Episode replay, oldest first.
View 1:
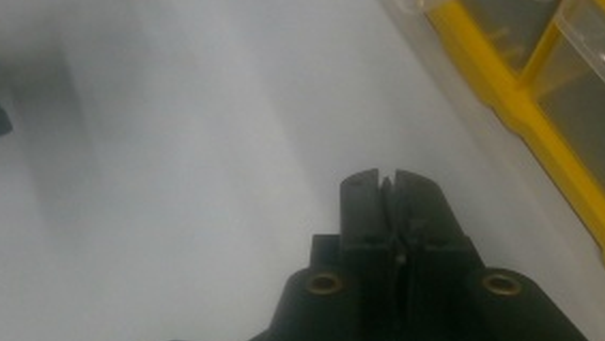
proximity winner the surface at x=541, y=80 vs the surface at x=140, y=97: the surface at x=541, y=80
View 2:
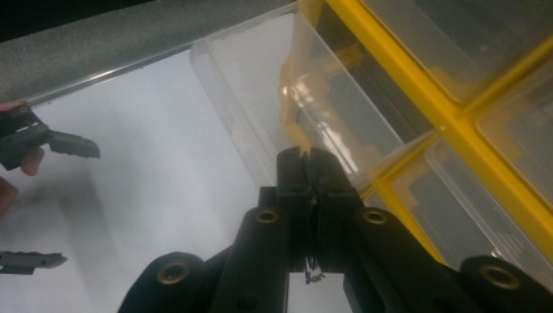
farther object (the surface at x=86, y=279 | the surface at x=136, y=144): the surface at x=136, y=144
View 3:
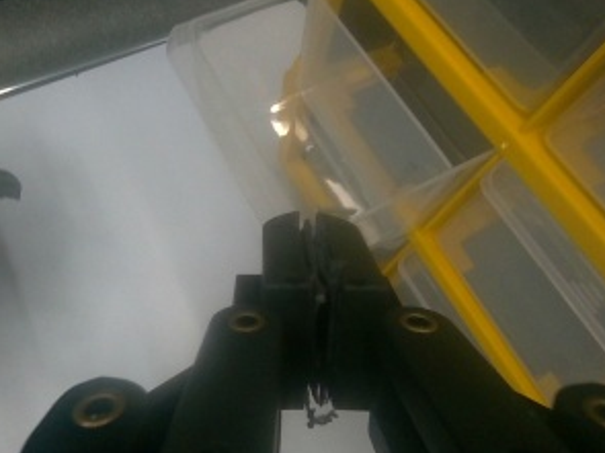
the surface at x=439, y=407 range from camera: 56 mm
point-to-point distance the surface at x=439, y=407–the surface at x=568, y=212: 139 mm
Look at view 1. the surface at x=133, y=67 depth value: 331 mm
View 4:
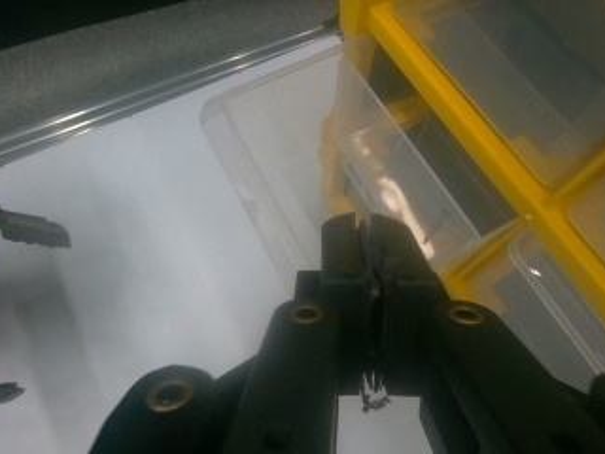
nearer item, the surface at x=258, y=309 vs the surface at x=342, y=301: the surface at x=342, y=301
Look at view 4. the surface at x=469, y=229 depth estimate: 170 mm
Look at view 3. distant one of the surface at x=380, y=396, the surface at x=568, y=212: the surface at x=568, y=212
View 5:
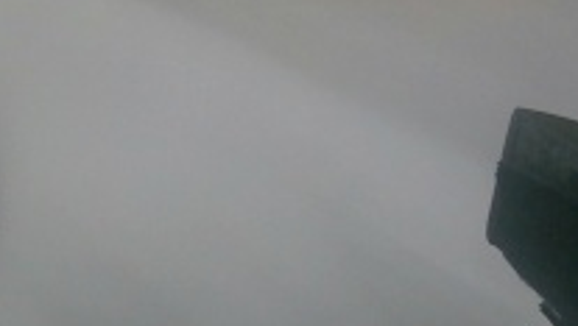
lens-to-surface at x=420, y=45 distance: 256 mm
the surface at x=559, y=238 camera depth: 84 mm
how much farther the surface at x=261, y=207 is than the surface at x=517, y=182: 107 mm
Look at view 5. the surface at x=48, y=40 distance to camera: 247 mm
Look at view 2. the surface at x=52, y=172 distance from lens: 340 mm
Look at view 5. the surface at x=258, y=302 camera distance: 175 mm
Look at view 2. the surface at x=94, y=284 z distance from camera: 295 mm
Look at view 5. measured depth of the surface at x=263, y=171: 206 mm
